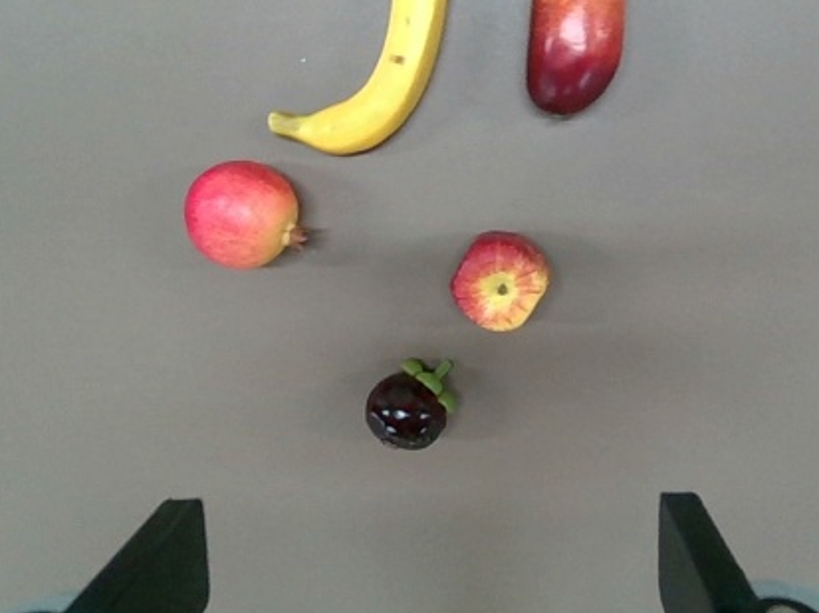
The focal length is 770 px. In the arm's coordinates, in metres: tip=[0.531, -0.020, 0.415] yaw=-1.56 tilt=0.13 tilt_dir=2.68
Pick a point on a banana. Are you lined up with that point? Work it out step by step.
Banana: at (357, 123)
Going straight down, the gripper lands at: (505, 190)
Gap right in the image ~ -0.101 m
Gap up in the image ~ 0.055 m
Image right, in the arm's axes = (cos(yaw), sin(yaw)) = (cos(-1.56), sin(-1.56)) = (0.011, -1.000)
Image up, in the arm's axes = (-sin(yaw), cos(yaw)) = (1.000, 0.011)
Move = gap right * image right + gap up * image up = -0.101 * (0.011, -1.000) + 0.055 * (1.000, 0.011) = (0.054, 0.102) m
New position = tip + move = (0.531, -0.020) + (0.054, 0.102) = (0.585, 0.082) m
Distance to move = sqrt(0.054**2 + 0.102**2) = 0.115 m
Lined up (within 0.02 m)? 0.115 >= 0.02, so no
